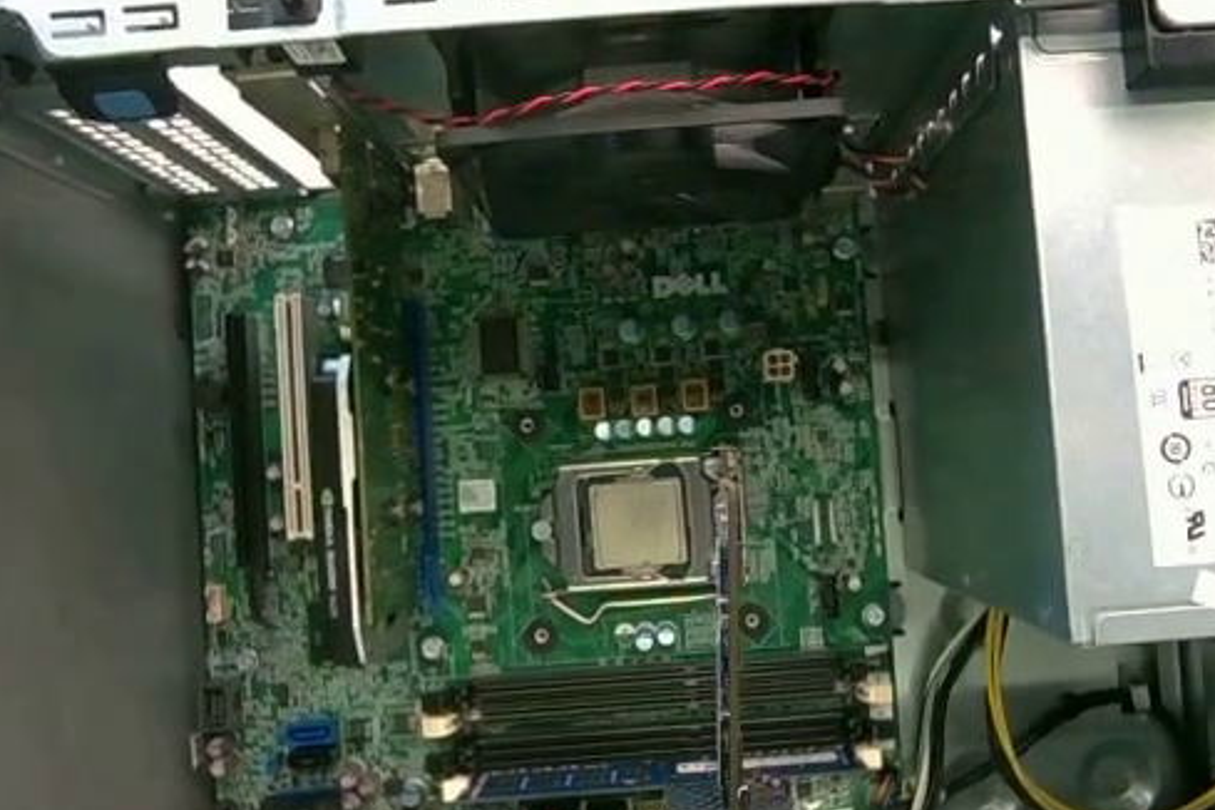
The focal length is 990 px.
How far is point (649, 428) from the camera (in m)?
0.347
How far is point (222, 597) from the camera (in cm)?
34.4
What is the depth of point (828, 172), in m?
0.276
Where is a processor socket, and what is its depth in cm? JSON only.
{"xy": [634, 520], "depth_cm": 34.6}
